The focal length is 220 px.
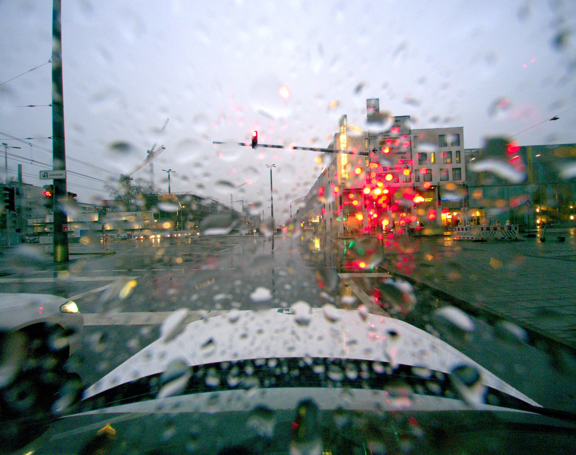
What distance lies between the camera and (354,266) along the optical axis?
8118 mm

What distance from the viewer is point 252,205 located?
39463 mm

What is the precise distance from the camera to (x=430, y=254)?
394 inches

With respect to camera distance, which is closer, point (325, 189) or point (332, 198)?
point (332, 198)

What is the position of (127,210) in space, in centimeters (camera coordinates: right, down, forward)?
(-6098, -556, 7971)

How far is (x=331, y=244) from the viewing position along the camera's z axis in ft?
184

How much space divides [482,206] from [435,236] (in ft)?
29.1

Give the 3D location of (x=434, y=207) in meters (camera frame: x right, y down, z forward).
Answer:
(31.38, -4.06, 47.55)

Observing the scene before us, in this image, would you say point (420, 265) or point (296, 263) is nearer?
point (420, 265)

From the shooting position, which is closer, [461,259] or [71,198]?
[461,259]

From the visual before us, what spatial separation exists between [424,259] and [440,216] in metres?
43.7

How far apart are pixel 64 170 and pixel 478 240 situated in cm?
2437

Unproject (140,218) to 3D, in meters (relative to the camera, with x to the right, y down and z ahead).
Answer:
(-46.94, -2.31, 66.92)

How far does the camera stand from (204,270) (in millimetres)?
7640

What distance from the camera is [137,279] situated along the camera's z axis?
6542 mm

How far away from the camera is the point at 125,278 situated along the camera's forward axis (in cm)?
669

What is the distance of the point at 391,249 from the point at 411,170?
461cm

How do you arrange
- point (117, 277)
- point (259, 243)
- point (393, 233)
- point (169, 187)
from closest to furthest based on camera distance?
point (117, 277)
point (393, 233)
point (259, 243)
point (169, 187)

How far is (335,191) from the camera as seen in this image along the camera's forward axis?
47921mm

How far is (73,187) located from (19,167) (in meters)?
2.09

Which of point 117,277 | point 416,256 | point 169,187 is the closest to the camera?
point 117,277

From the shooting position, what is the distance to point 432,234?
76.3 feet

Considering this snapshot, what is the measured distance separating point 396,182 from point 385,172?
38.8 metres
